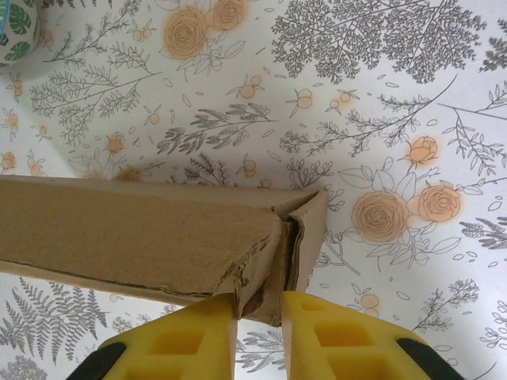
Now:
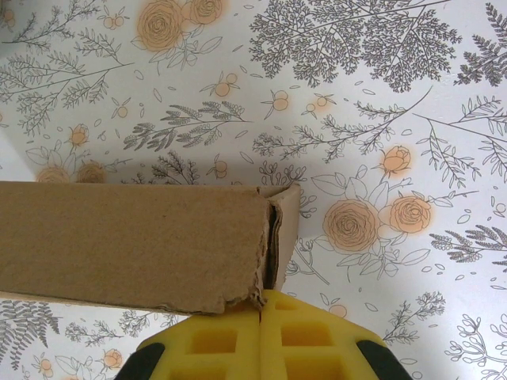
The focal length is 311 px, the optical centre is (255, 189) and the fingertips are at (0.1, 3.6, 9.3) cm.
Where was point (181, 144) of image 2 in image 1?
[211, 146]
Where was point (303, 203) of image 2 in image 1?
[331, 196]
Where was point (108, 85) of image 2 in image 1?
[140, 94]
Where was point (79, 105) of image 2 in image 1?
[114, 115]
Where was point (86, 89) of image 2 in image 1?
[120, 99]
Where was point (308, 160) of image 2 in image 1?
[334, 155]
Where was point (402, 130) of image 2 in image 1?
[428, 120]
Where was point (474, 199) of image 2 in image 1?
[504, 185]
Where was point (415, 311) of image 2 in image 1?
[448, 299]
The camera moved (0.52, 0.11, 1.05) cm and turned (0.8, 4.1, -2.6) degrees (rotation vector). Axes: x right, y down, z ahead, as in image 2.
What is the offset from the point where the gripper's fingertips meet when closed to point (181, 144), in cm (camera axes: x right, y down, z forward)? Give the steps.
Match in image 1: (211, 146)
Lens distortion: small
Without the rotation = (211, 146) rotated by (-0.8, -4.1, 2.6) degrees = (190, 147)
Shift in x = 190 - 181 = 9 px, too small to triangulate
Depth by eye ≈ 25.1 cm
Right of the camera = (x - centre x) × depth / focal length = (181 - 255) × 25.1 / 311 = -6.0 cm
Down from the camera = (y - centre y) × depth / focal length = (144 - 189) × 25.1 / 311 = -3.6 cm
From the fingertips = (right, down, depth) - fingertips = (-6.0, -3.6, 25.1) - (0.1, 3.6, 9.3) = (-6.1, -7.2, 15.8) cm
If I closed now, would that point be between the fingertips? no
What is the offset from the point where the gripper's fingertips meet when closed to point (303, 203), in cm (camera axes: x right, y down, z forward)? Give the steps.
Match in image 1: (331, 196)
Lens distortion: small
Without the rotation = (331, 196) rotated by (-0.8, -4.1, 2.6) degrees = (307, 203)
Shift in x = 307 - 303 = 4 px, too small to triangulate
Depth by eye ≈ 23.1 cm
Right of the camera = (x - centre x) × depth / focal length = (303 - 255) × 23.1 / 311 = 3.6 cm
Down from the camera = (y - centre y) × depth / focal length = (203 - 189) × 23.1 / 311 = 1.0 cm
From the fingertips = (right, down, depth) - fingertips = (3.6, 1.0, 23.1) - (0.1, 3.6, 9.3) = (3.5, -2.6, 13.8) cm
If I closed now, would that point be between the fingertips? no
